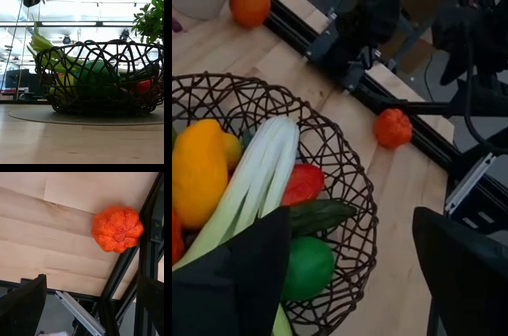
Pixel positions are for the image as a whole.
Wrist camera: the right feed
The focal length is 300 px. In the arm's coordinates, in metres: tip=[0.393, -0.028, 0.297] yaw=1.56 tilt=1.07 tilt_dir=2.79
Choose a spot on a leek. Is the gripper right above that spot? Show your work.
Leek: at (254, 182)
Spot straight below the gripper: (192, 329)
Offset right in the image ≈ 0.011 m
Offset up in the image ≈ 0.130 m
Image right, in the arm's axes = (cos(yaw), sin(yaw)) = (cos(1.56), sin(1.56)) = (0.011, 1.000)
Image up, in the arm's axes = (-sin(yaw), cos(yaw)) = (-1.000, 0.011)
Move = offset right × image right + offset up × image up = 0.011 × (0.011, 1.000) + 0.130 × (-1.000, 0.011) = (-0.130, 0.012) m
New position = tip + move = (0.393, -0.028) + (-0.130, 0.012) = (0.263, -0.016) m
Distance to move = √((-0.130)² + 0.012²) = 0.131 m
Lined up (within 0.02 m)? 0.131 ≥ 0.02, so no
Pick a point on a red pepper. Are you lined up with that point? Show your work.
Red pepper: at (302, 182)
Spot straight below the gripper: (192, 329)
Offset right in the image ≈ 0.075 m
Offset up in the image ≈ 0.163 m
Image right, in the arm's axes = (cos(yaw), sin(yaw)) = (cos(1.56), sin(1.56)) = (0.011, 1.000)
Image up, in the arm's axes = (-sin(yaw), cos(yaw)) = (-1.000, 0.011)
Move = offset right × image right + offset up × image up = 0.075 × (0.011, 1.000) + 0.163 × (-1.000, 0.011) = (-0.162, 0.077) m
New position = tip + move = (0.393, -0.028) + (-0.162, 0.077) = (0.231, 0.049) m
Distance to move = √((-0.162)² + 0.077²) = 0.179 m
Lined up (within 0.02 m)? 0.179 ≥ 0.02, so no
